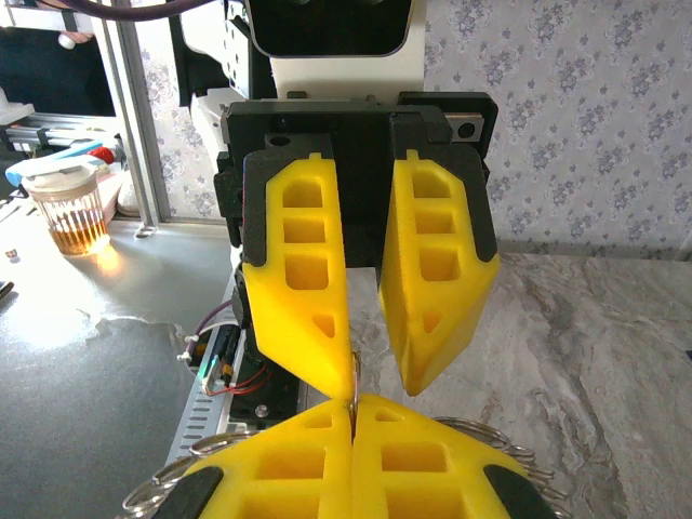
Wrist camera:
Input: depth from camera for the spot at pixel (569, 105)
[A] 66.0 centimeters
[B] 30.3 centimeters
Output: [A]
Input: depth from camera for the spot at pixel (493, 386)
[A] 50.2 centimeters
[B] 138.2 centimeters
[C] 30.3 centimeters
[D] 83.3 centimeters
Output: [A]
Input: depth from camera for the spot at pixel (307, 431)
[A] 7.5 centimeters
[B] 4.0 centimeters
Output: [A]
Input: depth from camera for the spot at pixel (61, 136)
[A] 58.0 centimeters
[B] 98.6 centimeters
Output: [B]
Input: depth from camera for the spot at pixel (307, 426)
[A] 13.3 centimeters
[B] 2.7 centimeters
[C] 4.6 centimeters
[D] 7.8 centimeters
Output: [D]
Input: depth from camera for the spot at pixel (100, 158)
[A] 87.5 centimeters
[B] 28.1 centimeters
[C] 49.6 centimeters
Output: [A]
